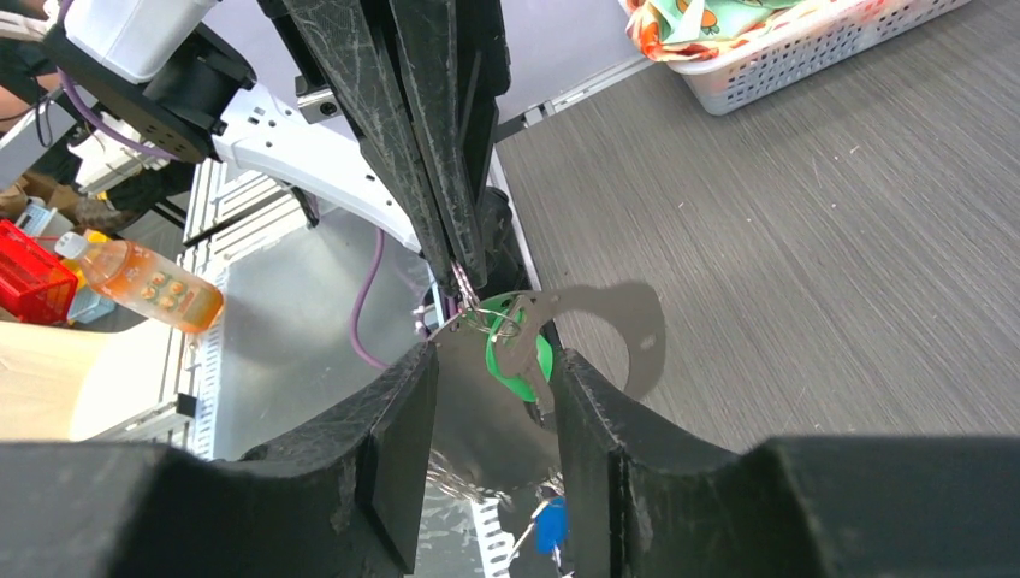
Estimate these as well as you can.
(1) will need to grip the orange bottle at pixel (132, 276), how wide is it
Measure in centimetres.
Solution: 7.6 cm
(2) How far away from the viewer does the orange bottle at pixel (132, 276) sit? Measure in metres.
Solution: 0.656 m
